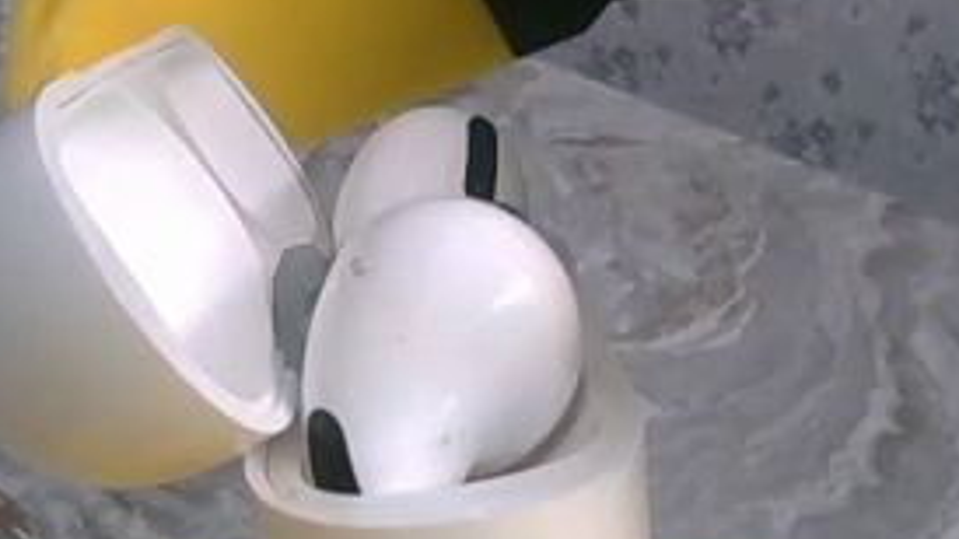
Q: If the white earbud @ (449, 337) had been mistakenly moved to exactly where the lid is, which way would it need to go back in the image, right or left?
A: right
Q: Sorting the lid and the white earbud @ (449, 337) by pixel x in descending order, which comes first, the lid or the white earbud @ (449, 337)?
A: the white earbud
